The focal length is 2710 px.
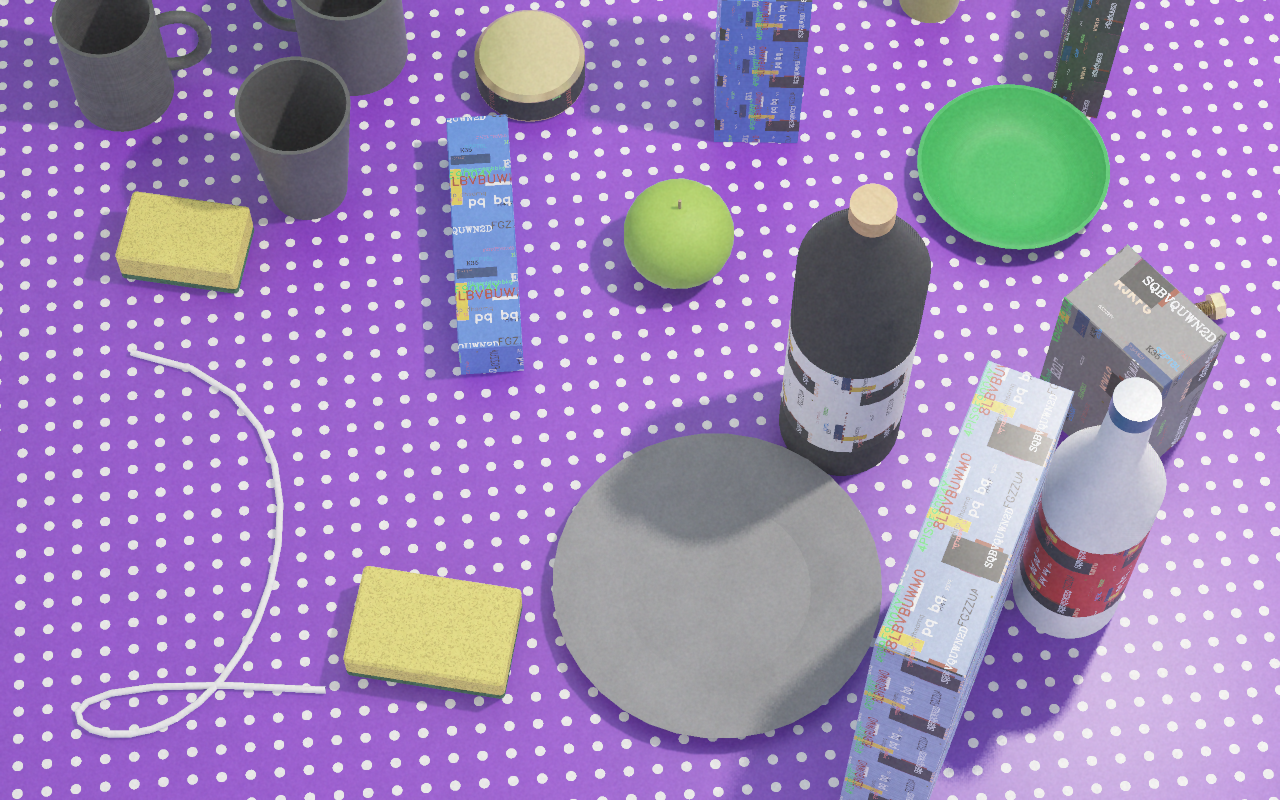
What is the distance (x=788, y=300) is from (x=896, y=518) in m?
0.192

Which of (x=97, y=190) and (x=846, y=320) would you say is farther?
(x=97, y=190)

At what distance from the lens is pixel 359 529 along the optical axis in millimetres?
1942

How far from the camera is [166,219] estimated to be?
6.618ft

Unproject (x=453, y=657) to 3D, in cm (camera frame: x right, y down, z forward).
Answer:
(-12.8, 17.7, 186.9)

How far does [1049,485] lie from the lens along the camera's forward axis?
5.766 feet

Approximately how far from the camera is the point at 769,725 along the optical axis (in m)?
1.861

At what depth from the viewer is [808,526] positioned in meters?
1.935

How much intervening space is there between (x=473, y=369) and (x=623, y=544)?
17.8cm

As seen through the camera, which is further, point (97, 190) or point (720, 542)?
point (97, 190)

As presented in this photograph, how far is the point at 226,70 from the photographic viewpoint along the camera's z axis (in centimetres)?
211.6

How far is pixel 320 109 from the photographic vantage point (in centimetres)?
202.7

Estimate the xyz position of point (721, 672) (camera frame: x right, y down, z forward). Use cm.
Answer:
(5.7, 19.0, 189.1)

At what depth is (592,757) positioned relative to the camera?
1.867 meters

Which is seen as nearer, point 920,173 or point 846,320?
point 846,320

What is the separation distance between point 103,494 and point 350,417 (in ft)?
0.609

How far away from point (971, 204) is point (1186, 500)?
0.283 meters
